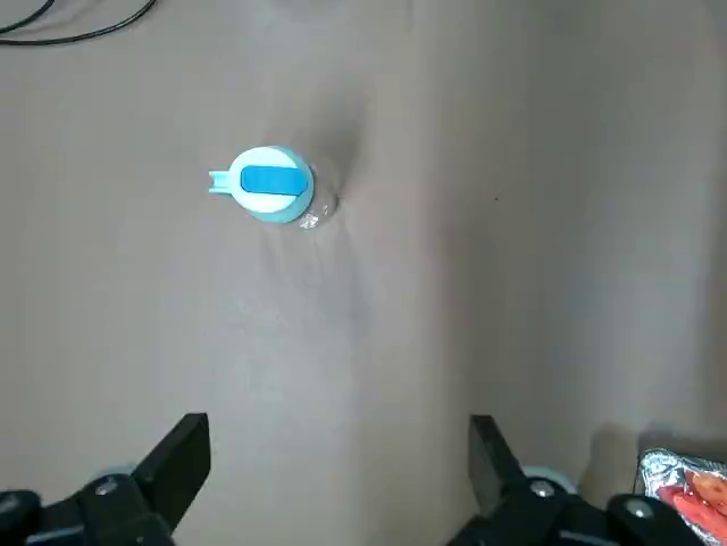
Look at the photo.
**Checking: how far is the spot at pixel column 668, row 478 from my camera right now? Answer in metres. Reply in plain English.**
Around 0.556m.

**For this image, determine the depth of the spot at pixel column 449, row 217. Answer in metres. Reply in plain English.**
Roughly 0.550m.

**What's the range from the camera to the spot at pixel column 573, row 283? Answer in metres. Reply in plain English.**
About 0.556m from the camera.

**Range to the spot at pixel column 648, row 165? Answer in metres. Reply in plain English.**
0.539m, roughly.

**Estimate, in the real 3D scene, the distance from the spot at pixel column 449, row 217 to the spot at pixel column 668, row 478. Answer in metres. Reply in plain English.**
~0.434m

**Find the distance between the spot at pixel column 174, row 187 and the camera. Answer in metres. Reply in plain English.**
0.552m from the camera.

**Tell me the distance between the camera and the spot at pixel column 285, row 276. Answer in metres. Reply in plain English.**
Its depth is about 0.561m.

